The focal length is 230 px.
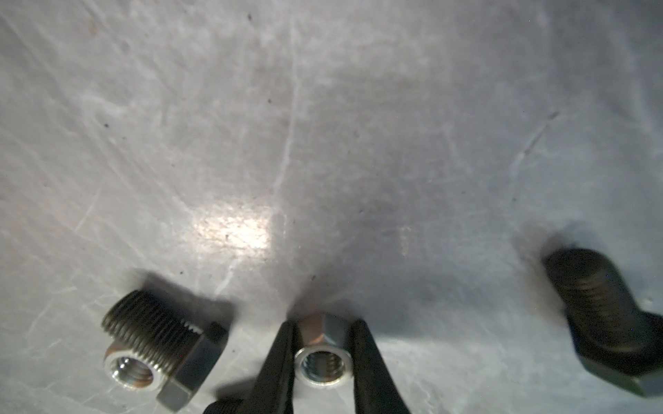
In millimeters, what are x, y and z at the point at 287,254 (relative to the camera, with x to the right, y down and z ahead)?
(-13, 18, 85)

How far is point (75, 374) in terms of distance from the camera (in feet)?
0.37

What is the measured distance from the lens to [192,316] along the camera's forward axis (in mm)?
96

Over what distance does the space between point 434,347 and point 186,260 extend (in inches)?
4.13

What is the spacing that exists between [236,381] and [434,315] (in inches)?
3.69

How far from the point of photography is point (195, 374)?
0.08 metres

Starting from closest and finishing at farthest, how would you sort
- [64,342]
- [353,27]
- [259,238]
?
[353,27], [259,238], [64,342]

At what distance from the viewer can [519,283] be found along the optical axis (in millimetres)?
85

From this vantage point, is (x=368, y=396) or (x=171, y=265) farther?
(x=171, y=265)

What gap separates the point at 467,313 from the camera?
91 millimetres

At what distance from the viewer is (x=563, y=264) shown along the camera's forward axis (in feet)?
0.25

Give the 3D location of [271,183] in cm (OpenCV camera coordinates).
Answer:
(-1.7, -0.5, 7.5)

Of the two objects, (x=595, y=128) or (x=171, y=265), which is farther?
(x=171, y=265)

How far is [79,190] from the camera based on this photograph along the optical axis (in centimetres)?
7.9

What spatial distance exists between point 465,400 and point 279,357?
0.10 m

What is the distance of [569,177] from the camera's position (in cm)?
7.1

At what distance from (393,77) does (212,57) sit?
0.163 ft
